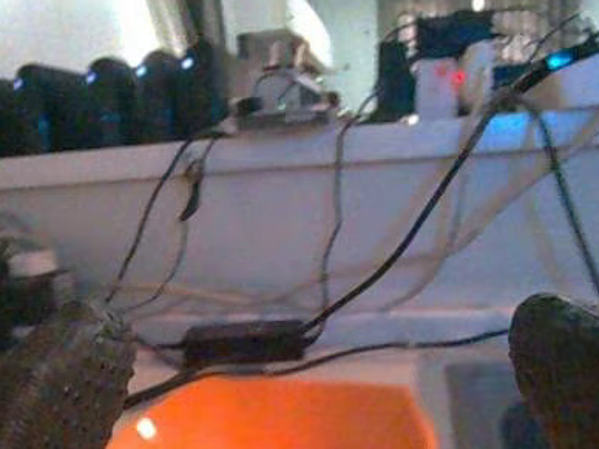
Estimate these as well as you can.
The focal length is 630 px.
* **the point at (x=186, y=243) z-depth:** 71 centimeters
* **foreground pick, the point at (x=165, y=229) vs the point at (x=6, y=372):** The point at (x=6, y=372)
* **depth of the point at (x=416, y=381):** 58 centimeters
